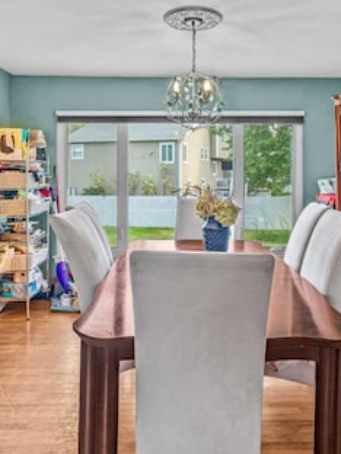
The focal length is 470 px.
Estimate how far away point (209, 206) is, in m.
2.996
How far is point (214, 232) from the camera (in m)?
3.055
